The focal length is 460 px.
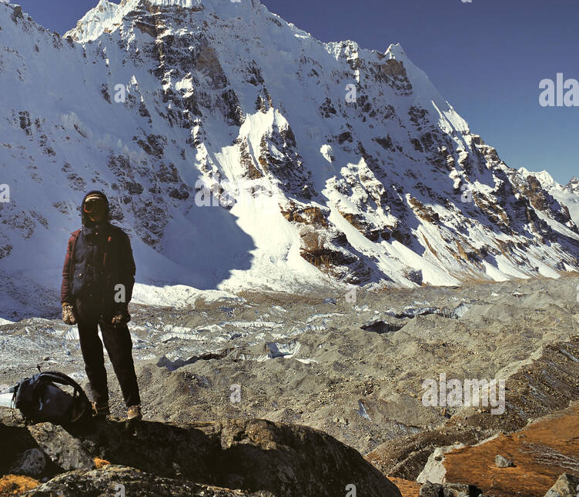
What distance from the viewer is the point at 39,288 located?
6105cm

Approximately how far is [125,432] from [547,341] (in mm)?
33964

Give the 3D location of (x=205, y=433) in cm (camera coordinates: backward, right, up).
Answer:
(-731, -135, -291)

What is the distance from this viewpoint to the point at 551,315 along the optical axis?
4447 cm

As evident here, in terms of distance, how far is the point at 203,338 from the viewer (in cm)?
4884

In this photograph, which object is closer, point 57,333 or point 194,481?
point 194,481

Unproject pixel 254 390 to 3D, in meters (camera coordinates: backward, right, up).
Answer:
(-27.70, -2.23, -8.37)

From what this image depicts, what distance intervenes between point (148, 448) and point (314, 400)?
810 inches

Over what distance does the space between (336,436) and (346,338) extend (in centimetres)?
1435

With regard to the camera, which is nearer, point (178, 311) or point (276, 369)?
point (276, 369)

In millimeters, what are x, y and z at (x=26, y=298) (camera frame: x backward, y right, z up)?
(-58382, -35157, -6661)

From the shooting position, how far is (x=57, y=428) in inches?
245

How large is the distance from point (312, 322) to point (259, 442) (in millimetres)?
52414

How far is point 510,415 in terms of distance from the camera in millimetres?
22854

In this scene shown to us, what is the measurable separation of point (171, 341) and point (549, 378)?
3288 cm

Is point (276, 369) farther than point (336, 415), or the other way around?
point (276, 369)

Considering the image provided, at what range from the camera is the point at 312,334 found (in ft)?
132

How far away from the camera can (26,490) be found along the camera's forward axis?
505 cm

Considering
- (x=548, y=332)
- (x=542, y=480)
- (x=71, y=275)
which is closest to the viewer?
(x=71, y=275)

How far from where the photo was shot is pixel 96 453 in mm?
6081

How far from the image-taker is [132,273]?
631 centimetres

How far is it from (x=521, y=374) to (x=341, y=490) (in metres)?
21.7

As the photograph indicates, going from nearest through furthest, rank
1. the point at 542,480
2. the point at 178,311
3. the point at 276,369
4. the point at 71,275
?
the point at 71,275 → the point at 542,480 → the point at 276,369 → the point at 178,311
